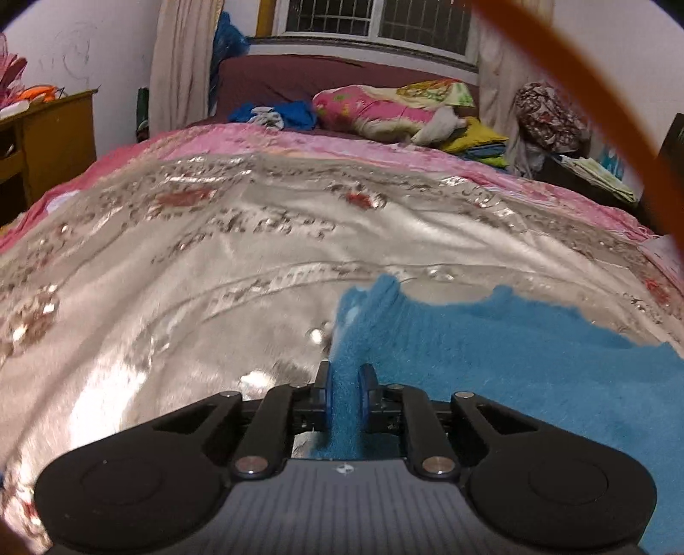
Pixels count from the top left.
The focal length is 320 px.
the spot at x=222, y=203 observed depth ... 15 inches.
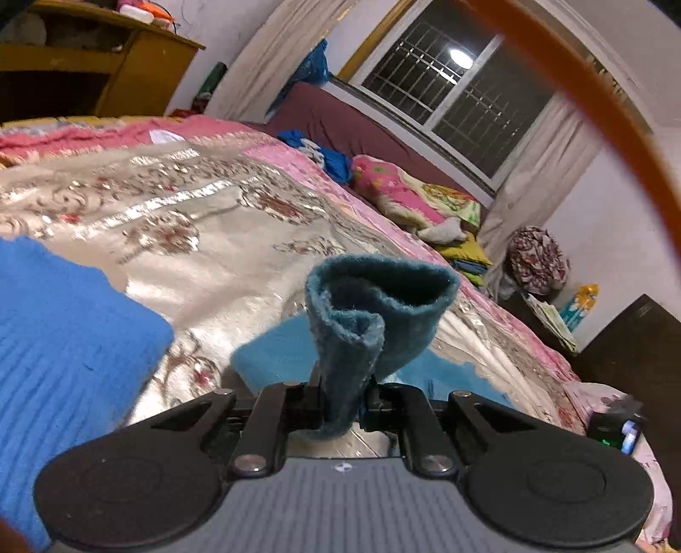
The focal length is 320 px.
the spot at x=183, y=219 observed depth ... 13 inches.
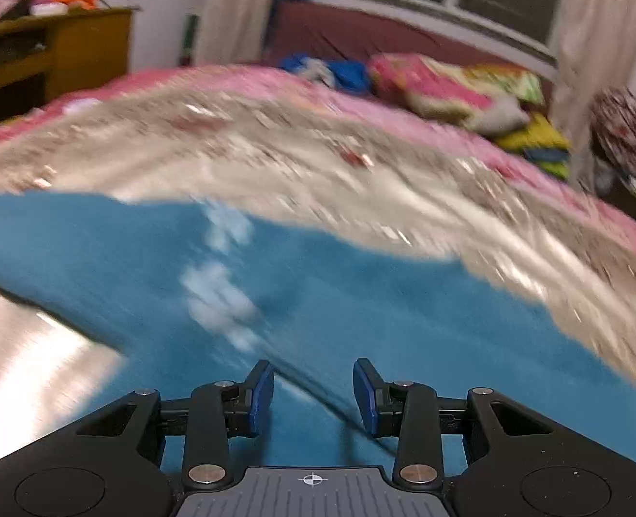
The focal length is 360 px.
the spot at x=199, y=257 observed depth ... 10 inches.
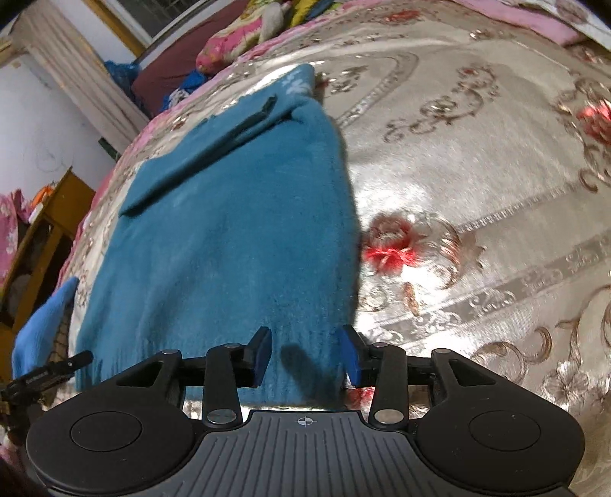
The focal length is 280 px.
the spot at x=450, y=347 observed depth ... 5 inches.
